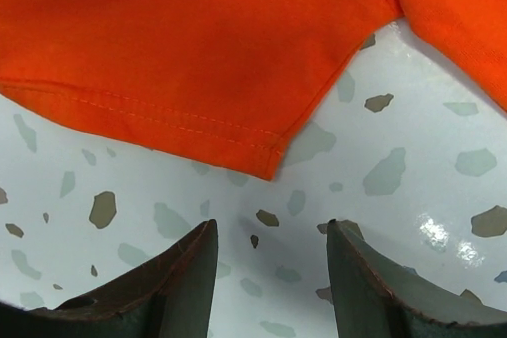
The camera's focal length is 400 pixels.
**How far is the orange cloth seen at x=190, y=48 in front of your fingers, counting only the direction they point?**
2.1 in

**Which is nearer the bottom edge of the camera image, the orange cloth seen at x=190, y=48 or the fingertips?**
the fingertips

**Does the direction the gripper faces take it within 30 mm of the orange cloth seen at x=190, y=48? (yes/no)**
no

